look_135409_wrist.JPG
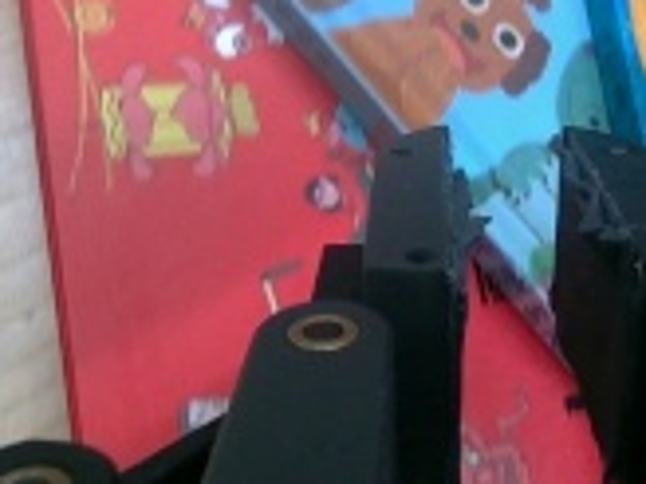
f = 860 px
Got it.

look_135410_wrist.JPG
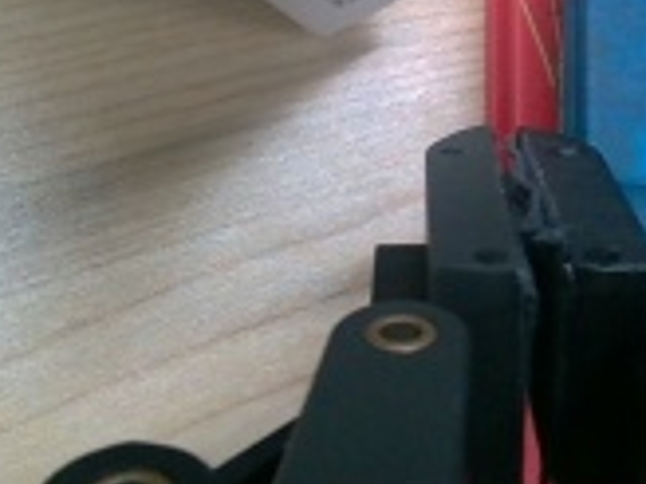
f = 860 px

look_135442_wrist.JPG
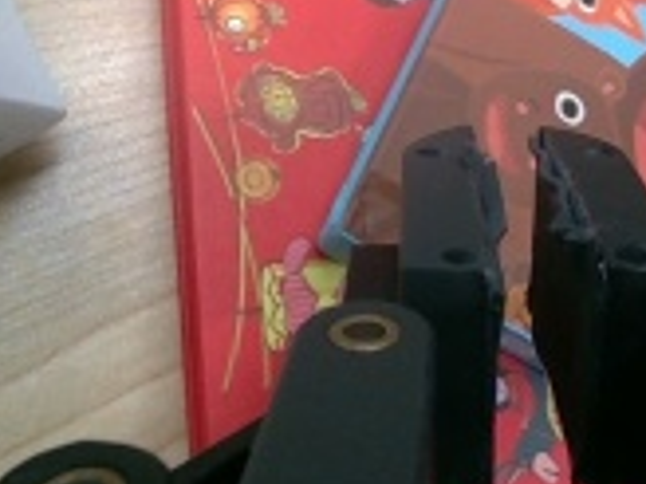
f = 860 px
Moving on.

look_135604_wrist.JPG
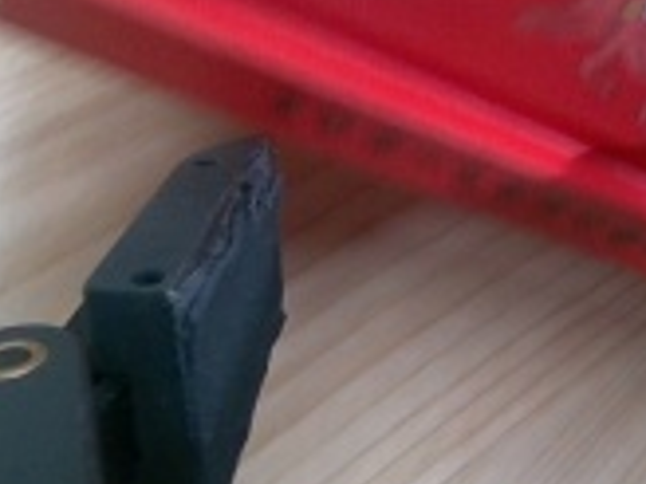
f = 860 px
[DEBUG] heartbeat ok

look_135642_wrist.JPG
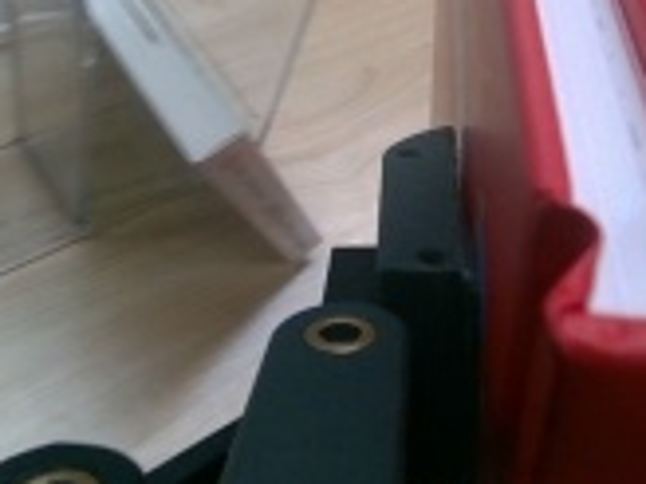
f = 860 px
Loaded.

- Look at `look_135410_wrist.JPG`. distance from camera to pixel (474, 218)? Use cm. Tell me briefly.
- It's about 8.3 centimetres away.
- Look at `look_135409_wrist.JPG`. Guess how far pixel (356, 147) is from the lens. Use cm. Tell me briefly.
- It's 15.1 centimetres away.
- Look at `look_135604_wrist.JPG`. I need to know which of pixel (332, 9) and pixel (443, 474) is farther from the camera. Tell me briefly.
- My answer is pixel (443, 474).
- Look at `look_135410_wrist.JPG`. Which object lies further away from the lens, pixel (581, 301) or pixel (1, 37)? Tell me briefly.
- Pixel (1, 37).
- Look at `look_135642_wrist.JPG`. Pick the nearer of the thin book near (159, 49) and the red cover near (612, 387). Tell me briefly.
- The red cover.
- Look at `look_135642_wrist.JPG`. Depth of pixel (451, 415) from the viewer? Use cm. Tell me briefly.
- I'd say 8.4 centimetres.
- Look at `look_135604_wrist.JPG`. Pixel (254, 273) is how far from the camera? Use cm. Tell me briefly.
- I'd estimate 9.1 centimetres.
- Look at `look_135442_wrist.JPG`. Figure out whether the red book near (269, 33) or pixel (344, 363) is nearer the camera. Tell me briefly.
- It looks like pixel (344, 363) is nearer.
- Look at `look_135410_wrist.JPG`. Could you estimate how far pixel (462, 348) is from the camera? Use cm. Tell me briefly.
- Depth: 6.9 centimetres.
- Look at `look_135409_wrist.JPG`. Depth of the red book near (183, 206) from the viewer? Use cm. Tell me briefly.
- About 14.0 centimetres.
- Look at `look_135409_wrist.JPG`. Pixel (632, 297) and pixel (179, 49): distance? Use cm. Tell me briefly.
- Roughly 9.4 centimetres in a straight line.
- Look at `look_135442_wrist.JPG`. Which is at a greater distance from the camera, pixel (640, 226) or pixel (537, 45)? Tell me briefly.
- That's pixel (537, 45).
